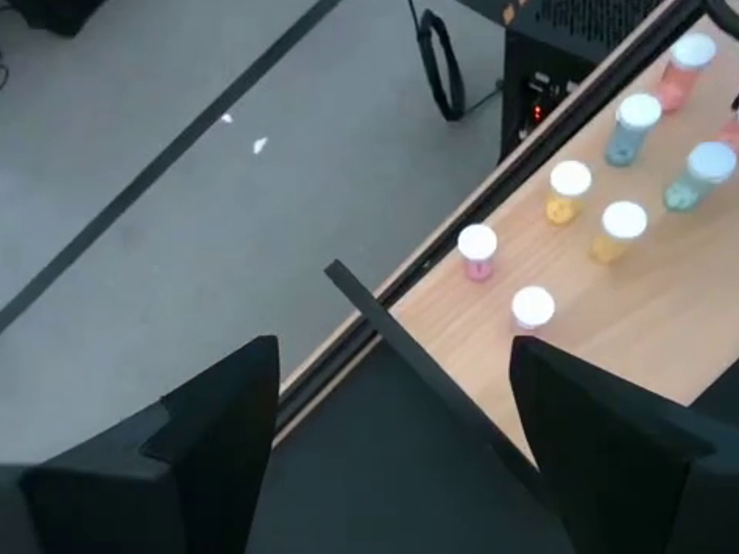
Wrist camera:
Considering only the image's vertical axis, the way the pink bottle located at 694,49 lies from the white cap located at 624,217 is up.
In order to be centred horizontally, the white cap located at 624,217 would have to be shifted to the left.
The sideways direction that takes the gripper toward the pink bottle is right.
